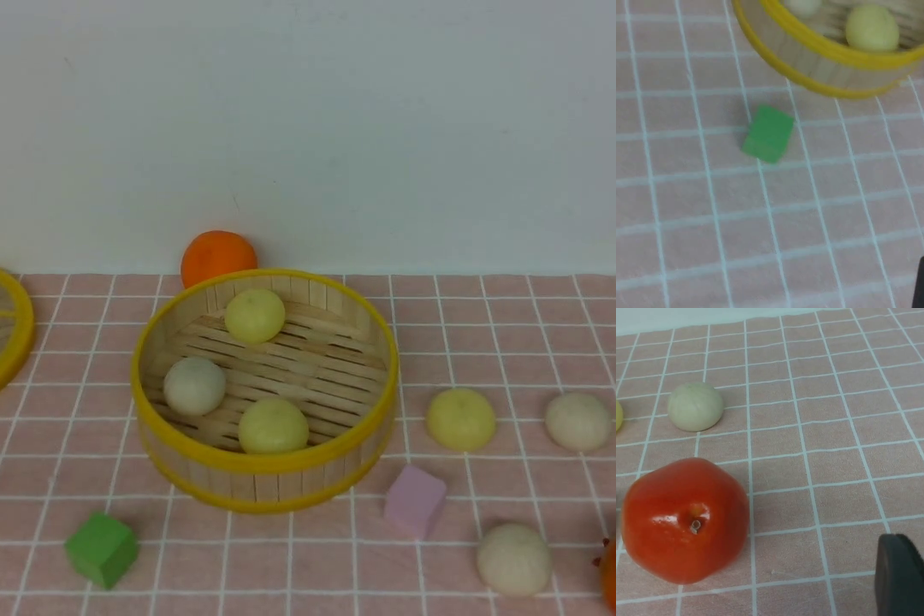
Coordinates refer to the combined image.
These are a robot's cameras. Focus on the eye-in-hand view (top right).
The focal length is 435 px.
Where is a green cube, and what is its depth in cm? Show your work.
Pixel: (768, 134)
Edge pixels: (759, 160), (776, 108)
Size in pixels = √((776 − 759)² + (160 − 108)²) = 55 px
Actual size ≈ 5.0 cm
Distance = focal length × actual size ÷ size in pixels = 435 × 5.0 ÷ 55 = 39.5 cm
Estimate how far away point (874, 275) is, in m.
0.407
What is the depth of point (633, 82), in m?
0.406
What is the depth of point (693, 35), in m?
0.444
